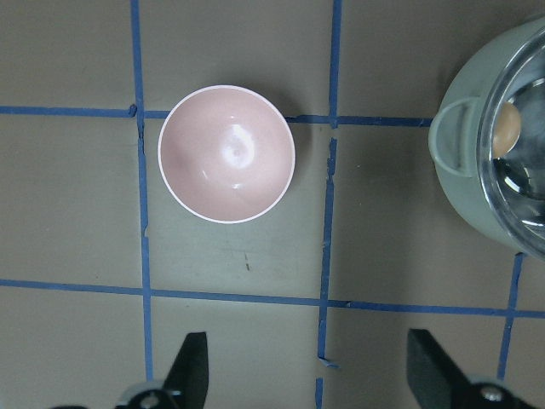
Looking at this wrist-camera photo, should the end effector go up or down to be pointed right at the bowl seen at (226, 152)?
up

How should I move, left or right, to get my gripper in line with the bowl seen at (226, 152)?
left

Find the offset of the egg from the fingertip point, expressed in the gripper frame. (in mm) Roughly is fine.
223 right, 115 up, 245 forward

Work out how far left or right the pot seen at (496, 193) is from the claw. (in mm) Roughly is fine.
187 right

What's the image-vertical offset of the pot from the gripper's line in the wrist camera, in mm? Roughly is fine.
47 up

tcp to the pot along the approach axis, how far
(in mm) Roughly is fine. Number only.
199

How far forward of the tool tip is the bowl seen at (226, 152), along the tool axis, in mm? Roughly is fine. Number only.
337

